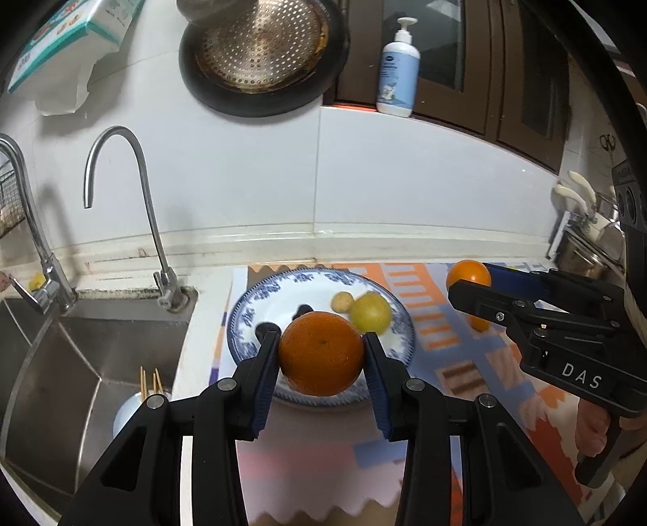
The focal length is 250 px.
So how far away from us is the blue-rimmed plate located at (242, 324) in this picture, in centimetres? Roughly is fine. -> 27 centimetres
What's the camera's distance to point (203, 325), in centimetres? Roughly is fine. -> 28 centimetres
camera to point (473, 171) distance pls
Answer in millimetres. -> 369 millimetres
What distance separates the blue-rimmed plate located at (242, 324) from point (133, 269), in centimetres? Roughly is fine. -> 27 centimetres
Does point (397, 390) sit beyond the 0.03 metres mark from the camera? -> yes
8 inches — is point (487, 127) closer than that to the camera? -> no
